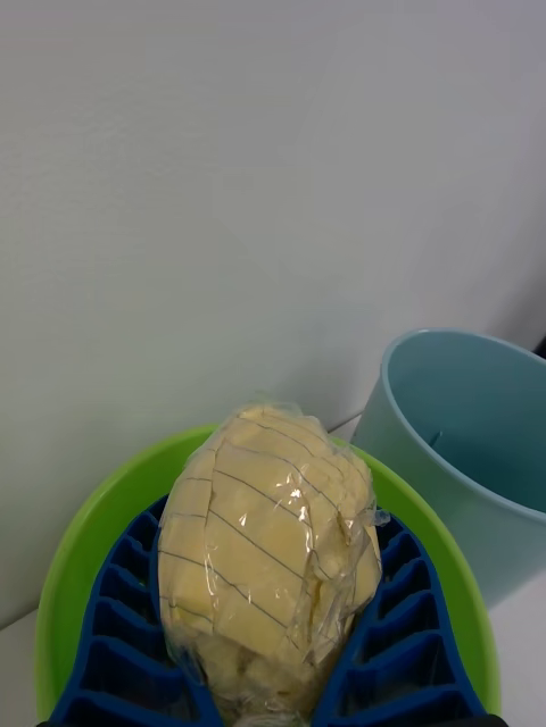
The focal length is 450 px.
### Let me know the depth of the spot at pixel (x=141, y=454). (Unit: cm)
20.4

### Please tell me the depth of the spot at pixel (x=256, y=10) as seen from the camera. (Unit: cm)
20.1

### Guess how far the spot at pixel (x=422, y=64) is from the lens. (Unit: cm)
29.1

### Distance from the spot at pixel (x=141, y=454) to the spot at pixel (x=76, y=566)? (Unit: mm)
52

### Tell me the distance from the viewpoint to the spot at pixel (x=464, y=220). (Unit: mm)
465

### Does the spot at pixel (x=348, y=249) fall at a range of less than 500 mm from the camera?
Yep

